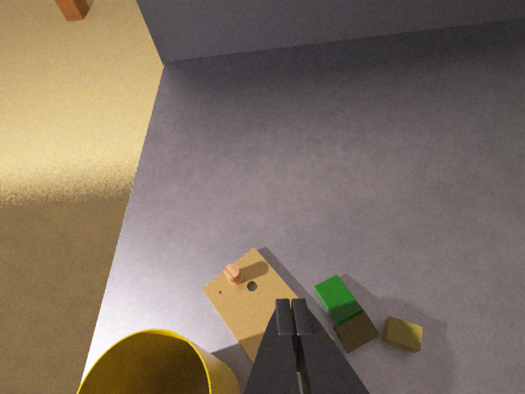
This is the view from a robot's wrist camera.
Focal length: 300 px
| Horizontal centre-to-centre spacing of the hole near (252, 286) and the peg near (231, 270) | 3.5 cm |
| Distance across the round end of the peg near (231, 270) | 2.7 cm |
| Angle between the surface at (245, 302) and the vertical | 90° |
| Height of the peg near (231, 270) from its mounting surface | 3.7 cm |
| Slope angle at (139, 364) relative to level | 88° |
